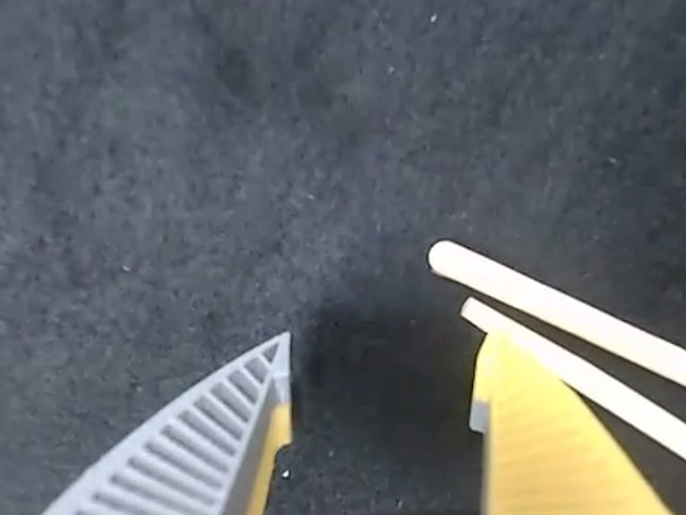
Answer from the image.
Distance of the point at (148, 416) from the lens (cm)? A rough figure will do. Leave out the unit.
14

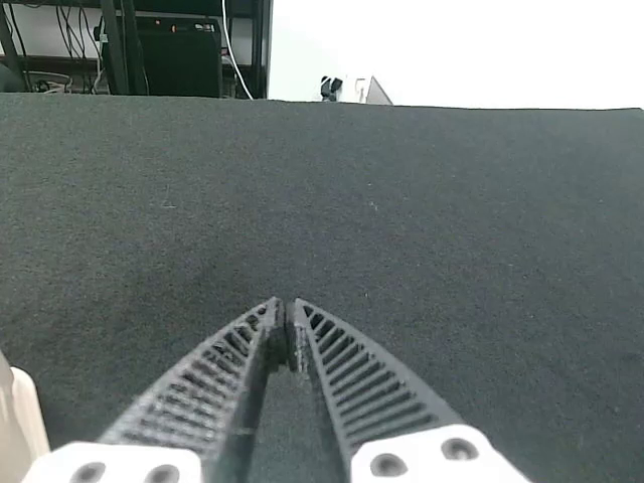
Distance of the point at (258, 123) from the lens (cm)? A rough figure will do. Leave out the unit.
46

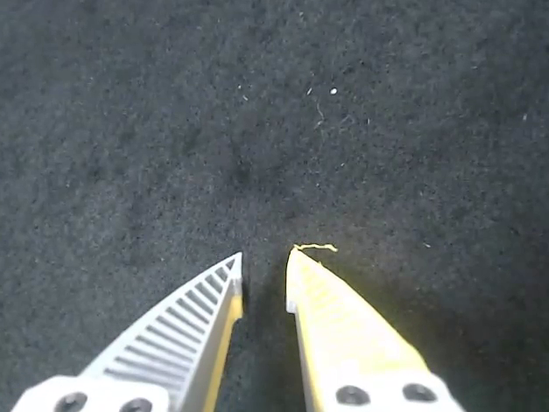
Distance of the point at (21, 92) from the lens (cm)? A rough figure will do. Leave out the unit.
15

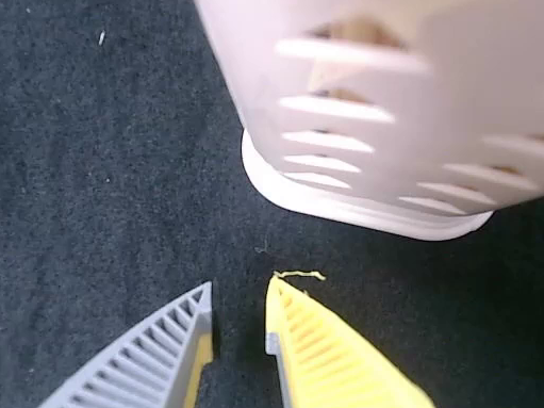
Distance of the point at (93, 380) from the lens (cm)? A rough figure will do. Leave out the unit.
8

